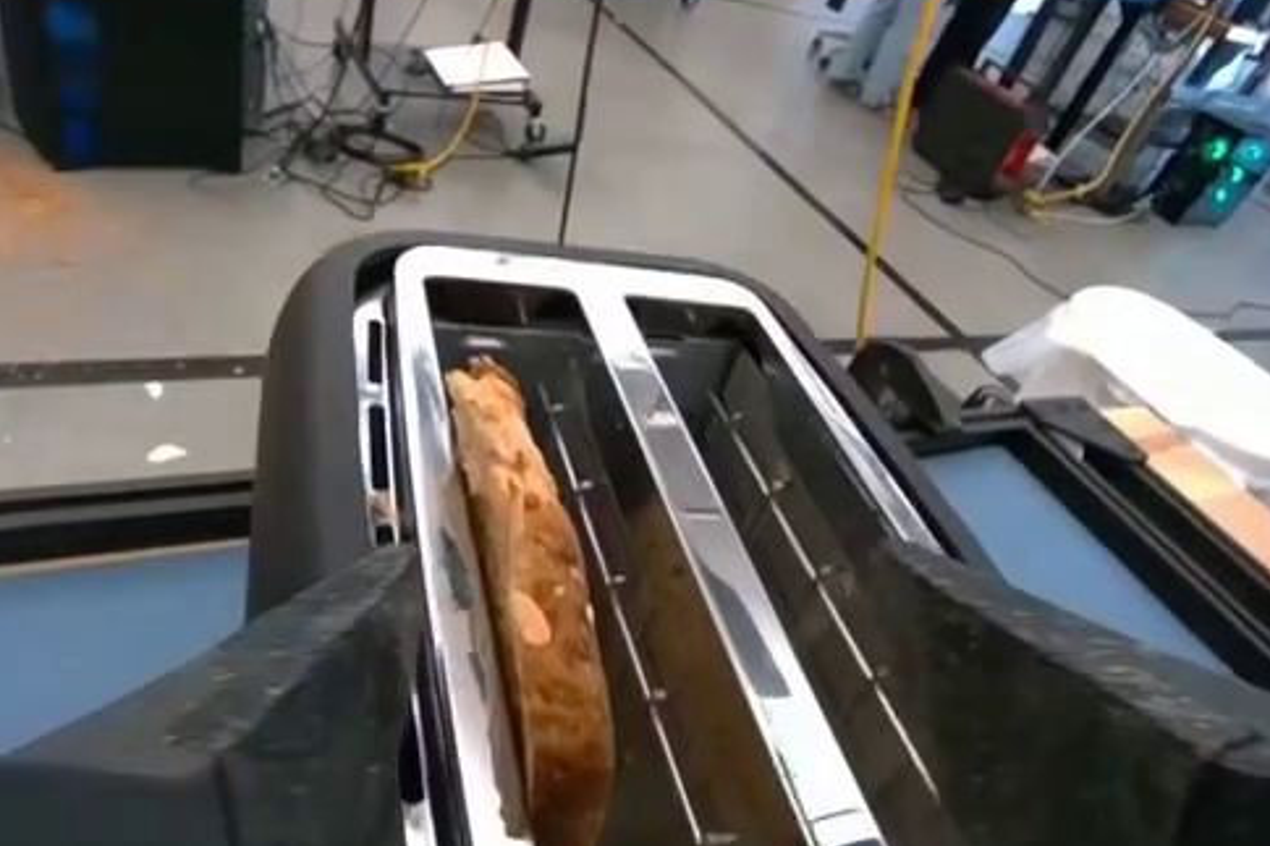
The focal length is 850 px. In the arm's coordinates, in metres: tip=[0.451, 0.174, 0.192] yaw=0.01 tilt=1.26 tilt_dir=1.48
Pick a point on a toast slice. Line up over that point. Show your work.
Toast slice: pixel (525, 593)
Spot straight below the gripper: (618, 645)
Gap right in the picture ≈ -0.014 m
Gap up in the picture ≈ 0.004 m
Picture right, in the arm's axes = (cos(yaw), sin(yaw)) = (cos(0.01), sin(0.01)) = (1.000, 0.010)
Picture up, in the arm's axes = (-sin(yaw), cos(yaw)) = (-0.010, 1.000)
Move = gap right × picture right + gap up × picture up = -0.014 × (1.000, 0.010) + 0.004 × (-0.010, 1.000) = (-0.014, 0.004) m
Target = tip + move = (0.451, 0.174) + (-0.014, 0.004) = (0.437, 0.178) m
Length of the move = √((-0.014)² + 0.004²) = 0.015 m
Lined up before the move (within 0.02 m)? 0.015 < 0.02, so yes
